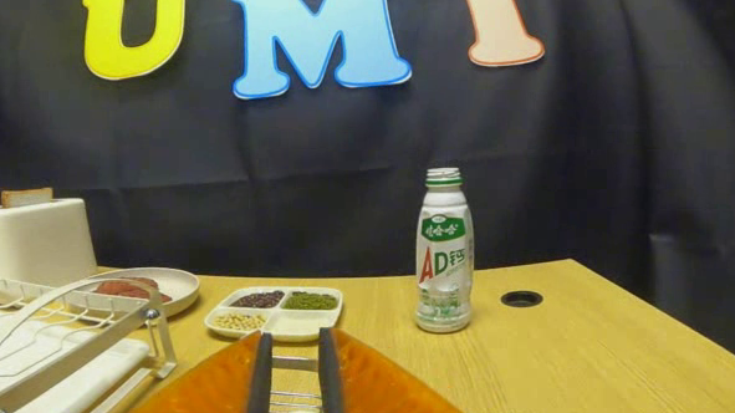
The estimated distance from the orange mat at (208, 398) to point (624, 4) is 1006 mm.
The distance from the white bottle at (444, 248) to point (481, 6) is 595 mm.
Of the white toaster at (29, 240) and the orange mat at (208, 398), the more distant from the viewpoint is the white toaster.
